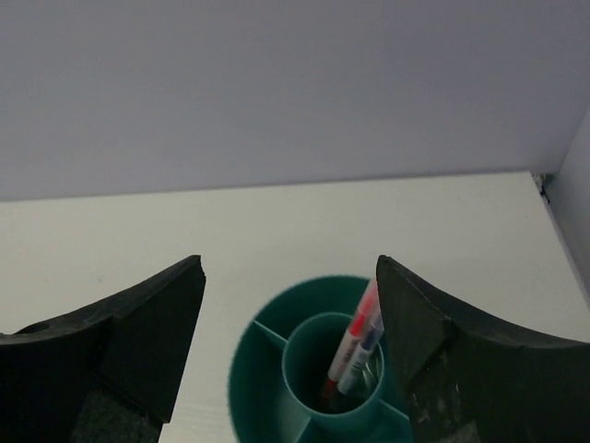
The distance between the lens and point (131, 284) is 43.4cm.
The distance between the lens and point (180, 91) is 40.2cm.
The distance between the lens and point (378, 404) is 22.3cm.
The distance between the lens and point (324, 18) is 32.9cm.
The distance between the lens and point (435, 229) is 40.8cm.
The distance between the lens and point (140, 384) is 9.2cm.
